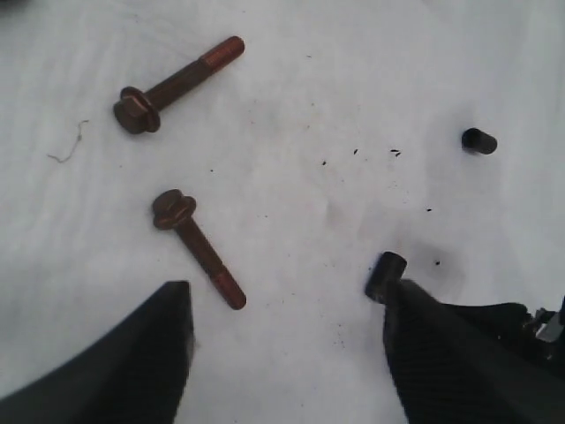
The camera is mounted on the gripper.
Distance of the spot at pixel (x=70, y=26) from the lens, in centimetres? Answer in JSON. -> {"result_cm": 16.9}
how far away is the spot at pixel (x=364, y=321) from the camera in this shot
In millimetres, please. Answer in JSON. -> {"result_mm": 306}
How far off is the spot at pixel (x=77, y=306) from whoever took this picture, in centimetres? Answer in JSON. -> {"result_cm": 17.6}
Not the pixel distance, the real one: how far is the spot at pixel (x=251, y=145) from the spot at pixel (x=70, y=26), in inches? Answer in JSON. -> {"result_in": 3.8}
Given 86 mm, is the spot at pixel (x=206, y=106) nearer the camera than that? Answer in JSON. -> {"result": false}
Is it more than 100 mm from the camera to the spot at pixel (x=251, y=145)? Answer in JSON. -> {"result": true}
